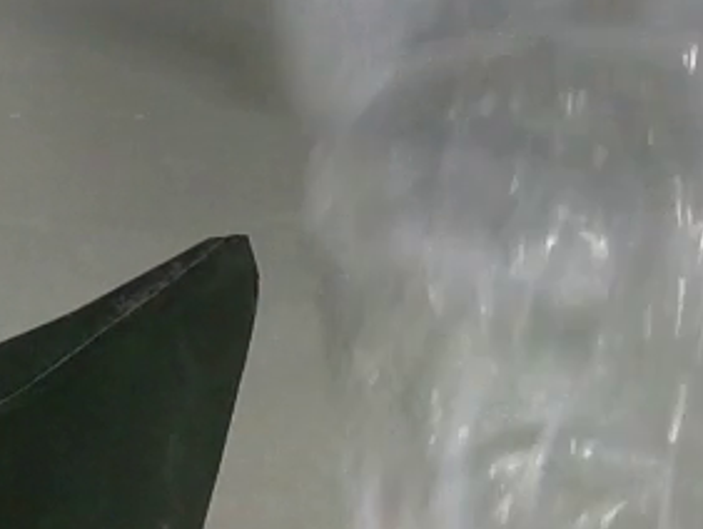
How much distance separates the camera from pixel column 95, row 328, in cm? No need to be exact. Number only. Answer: 11
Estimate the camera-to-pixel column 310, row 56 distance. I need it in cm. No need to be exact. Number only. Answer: 16
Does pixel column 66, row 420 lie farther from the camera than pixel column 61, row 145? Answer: No
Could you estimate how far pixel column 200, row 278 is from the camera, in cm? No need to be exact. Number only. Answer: 14
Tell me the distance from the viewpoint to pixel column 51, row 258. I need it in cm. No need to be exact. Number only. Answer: 20
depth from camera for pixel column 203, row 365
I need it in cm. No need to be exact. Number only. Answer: 14
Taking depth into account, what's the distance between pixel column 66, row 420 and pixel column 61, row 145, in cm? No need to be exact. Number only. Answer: 9
